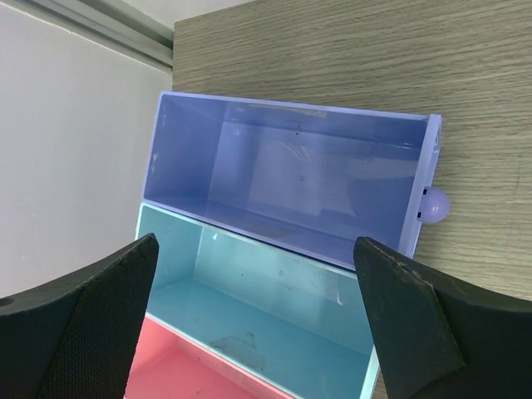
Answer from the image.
Looking at the gripper, is the light blue tray @ (275, 308) off to its left or its right? Tell me briefly. -> Right.
What's the range from the camera to the pink tray @ (191, 366)? Tell me briefly. -> That's 28.7 centimetres.
how far ahead along the gripper direction is the purple tray @ (299, 179)
Tell me briefly. -> Approx. 8.5 centimetres.
Is the target, the purple tray @ (299, 179), left or right of where the fingers are? Tell me briefly. -> Pretty sure it's right.
Camera-to-light blue tray @ (275, 308) range? Tell me briefly. -> Around 25.5 centimetres.
Should the hand be moved left or right to match up with the pink tray @ (191, 366)? Tell me briefly. -> Left, that's it.
